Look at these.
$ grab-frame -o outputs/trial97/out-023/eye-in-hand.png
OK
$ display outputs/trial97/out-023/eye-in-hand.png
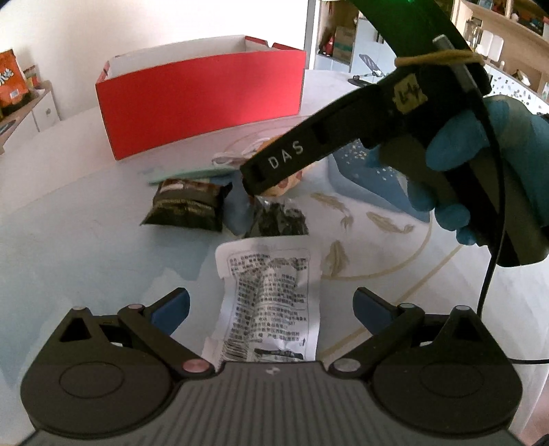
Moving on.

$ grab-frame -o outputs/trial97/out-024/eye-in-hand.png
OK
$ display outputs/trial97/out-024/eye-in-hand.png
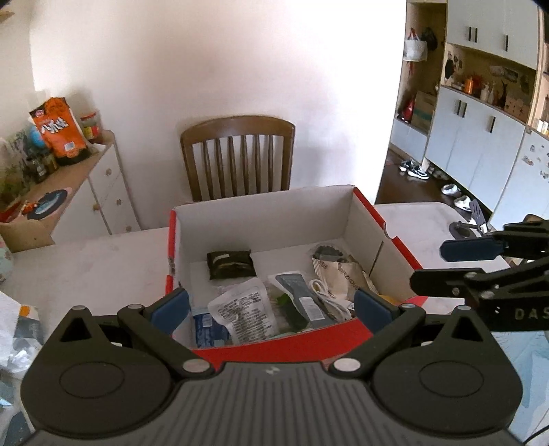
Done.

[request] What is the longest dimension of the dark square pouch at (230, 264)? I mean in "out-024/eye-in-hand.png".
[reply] Approximately 66 millimeters.
